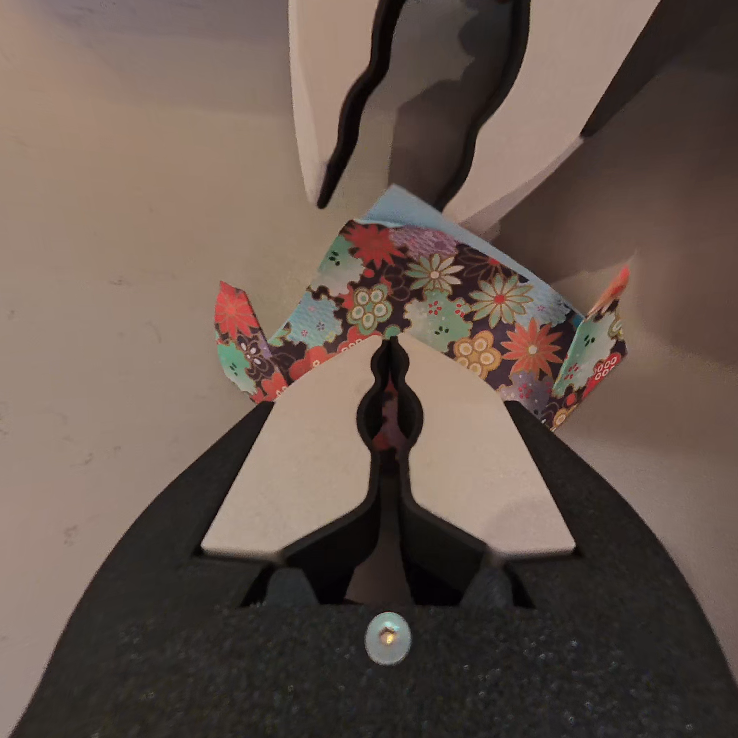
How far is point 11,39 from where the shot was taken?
0.661 ft

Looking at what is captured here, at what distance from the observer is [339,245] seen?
0.14 m

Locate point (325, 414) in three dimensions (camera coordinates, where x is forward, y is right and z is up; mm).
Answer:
(92, -10, -10)

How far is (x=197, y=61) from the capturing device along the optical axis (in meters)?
0.18

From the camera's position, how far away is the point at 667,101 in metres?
0.14

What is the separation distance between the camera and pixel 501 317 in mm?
133

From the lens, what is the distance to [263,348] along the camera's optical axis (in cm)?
14.9

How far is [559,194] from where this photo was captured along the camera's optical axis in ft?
0.47

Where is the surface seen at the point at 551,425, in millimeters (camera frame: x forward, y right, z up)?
(130, 64, -19)

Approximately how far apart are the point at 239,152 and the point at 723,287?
0.20 metres

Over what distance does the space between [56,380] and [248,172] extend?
0.12 meters

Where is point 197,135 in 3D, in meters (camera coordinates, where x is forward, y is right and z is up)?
(0.175, -0.074, 0.103)

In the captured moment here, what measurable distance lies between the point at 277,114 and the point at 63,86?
0.11 meters

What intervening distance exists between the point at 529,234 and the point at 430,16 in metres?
0.11

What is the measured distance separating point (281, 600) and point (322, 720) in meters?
0.02

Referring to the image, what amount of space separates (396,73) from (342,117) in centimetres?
8.5

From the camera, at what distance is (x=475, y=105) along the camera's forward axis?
155mm

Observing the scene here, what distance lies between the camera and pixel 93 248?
175 mm
